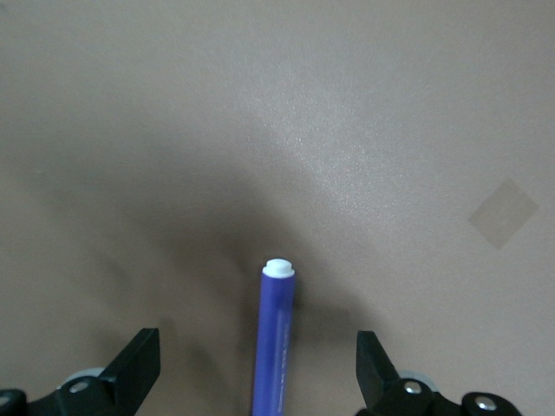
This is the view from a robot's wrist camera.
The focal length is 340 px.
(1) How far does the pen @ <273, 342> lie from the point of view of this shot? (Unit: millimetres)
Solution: ~161 millimetres
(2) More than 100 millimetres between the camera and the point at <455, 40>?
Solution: yep
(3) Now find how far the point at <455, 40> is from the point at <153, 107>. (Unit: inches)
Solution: ~5.7 inches
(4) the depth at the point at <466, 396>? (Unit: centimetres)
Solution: ~9.9 centimetres
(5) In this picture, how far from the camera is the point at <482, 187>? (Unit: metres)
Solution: ~0.163 metres
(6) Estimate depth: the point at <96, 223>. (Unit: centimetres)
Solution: ~16.1 centimetres
